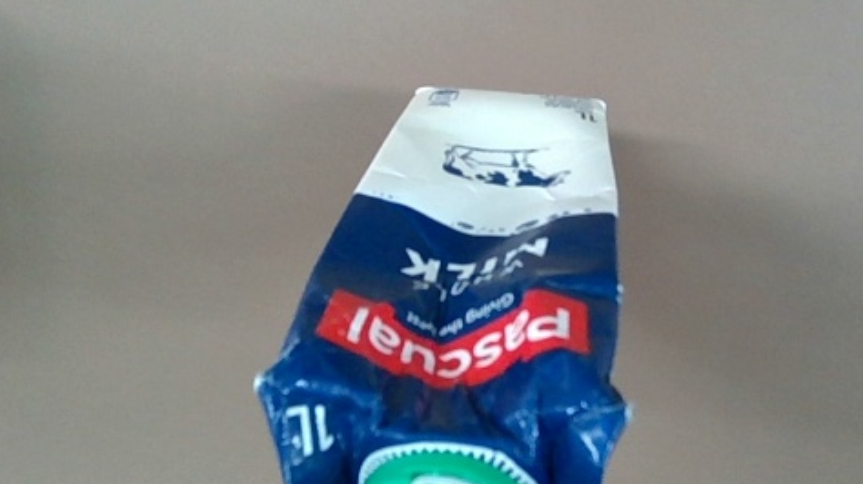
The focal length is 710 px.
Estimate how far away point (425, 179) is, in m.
0.175
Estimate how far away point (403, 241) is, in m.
0.148
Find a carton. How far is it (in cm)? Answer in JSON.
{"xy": [463, 310], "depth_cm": 13.1}
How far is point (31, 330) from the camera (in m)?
0.441
